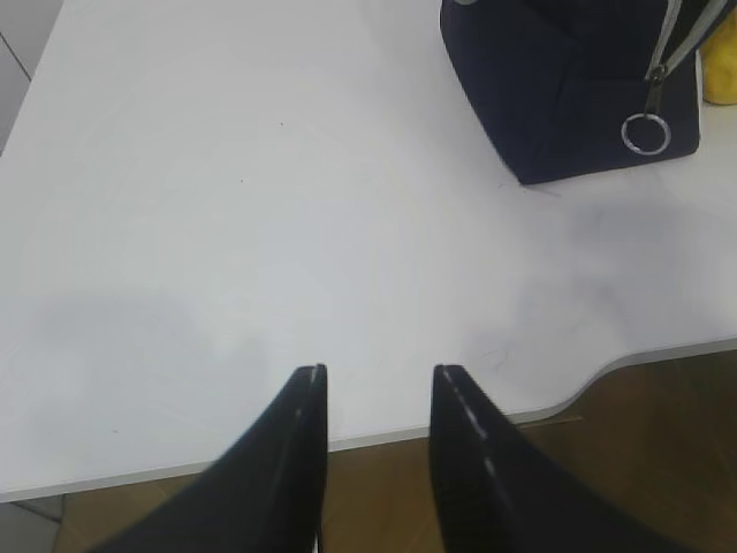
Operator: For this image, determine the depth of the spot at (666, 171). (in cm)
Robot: Estimated at 41.1 centimeters.
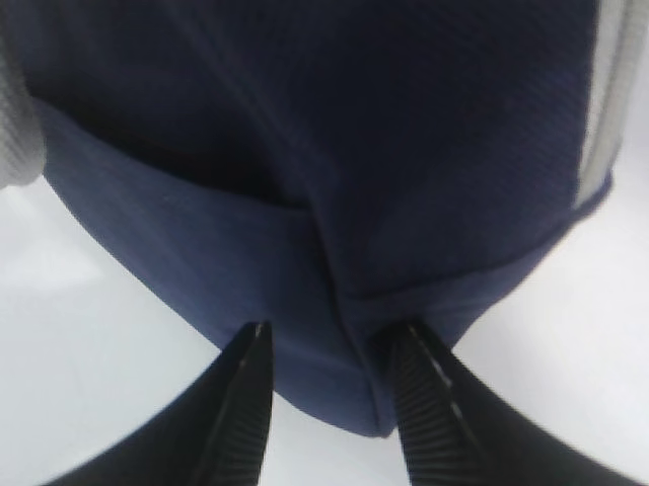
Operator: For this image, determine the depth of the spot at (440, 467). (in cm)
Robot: Estimated at 8.1 centimeters.
